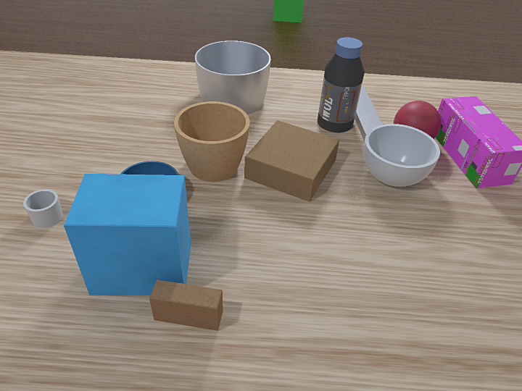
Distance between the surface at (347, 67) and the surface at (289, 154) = 13.3 cm
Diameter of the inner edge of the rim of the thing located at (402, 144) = 7.5 cm
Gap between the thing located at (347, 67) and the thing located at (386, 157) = 5.5 cm
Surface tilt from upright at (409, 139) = 9 degrees
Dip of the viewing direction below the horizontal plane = 43 degrees
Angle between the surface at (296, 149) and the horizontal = 0 degrees
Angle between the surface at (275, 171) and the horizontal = 89 degrees
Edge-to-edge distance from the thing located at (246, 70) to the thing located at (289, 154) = 6.4 cm
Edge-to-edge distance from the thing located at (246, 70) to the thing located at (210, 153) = 6.1 cm
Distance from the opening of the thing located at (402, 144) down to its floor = 3.9 cm
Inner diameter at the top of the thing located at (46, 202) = 2.7 cm
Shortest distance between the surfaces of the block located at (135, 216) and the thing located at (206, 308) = 0.6 cm
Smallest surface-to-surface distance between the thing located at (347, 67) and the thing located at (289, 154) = 5.5 cm
